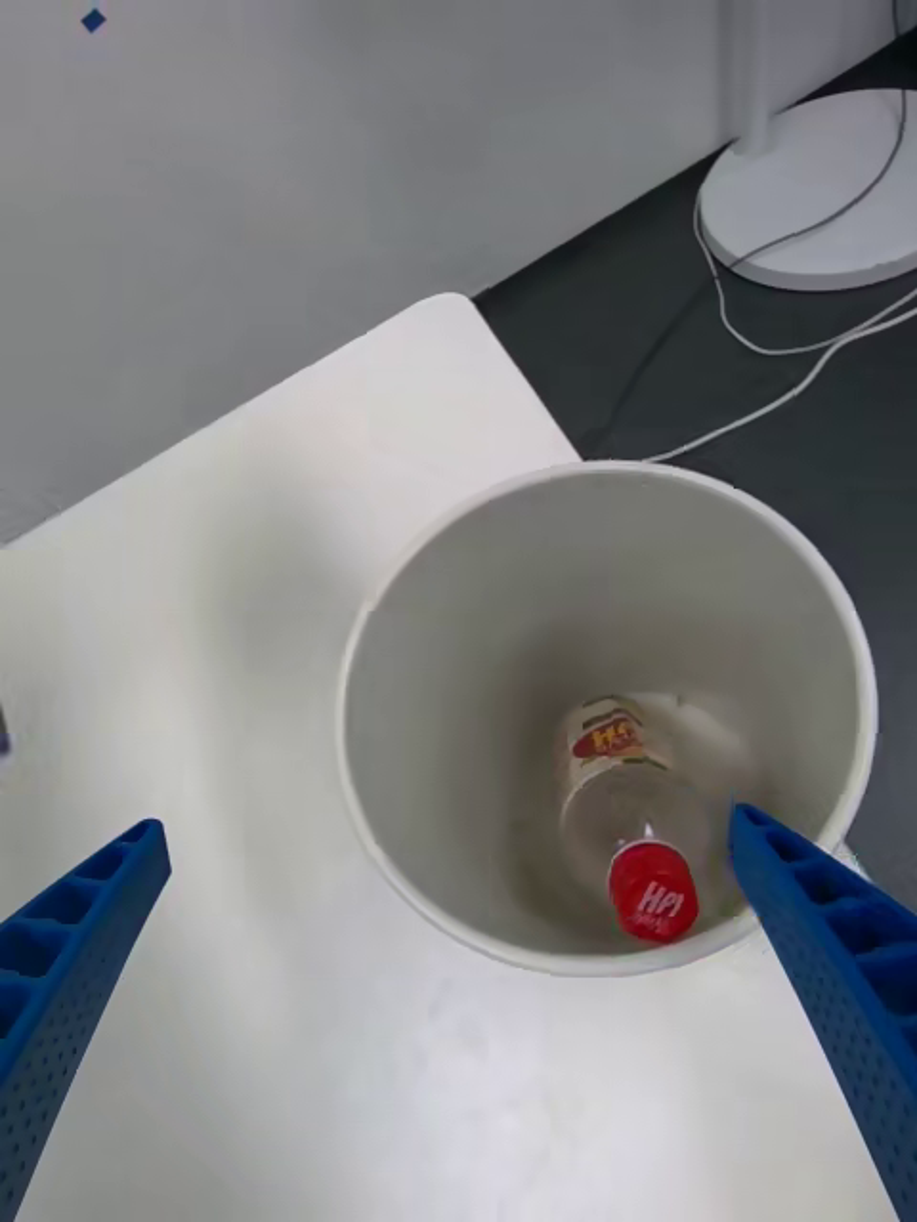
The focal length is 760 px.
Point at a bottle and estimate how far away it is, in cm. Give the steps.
Location: (625, 825)
Edge pixels: (560, 821), (707, 818)
Size in the image = √((707 - 560)² + (821 - 818)²) = 147 px
Real size ≈ 6.5 cm
Depth = focal length × real size / size in the image = 760 × 6.5 / 147 = 33.6 cm
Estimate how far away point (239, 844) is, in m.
0.567
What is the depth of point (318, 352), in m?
1.768
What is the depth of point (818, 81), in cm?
178.2
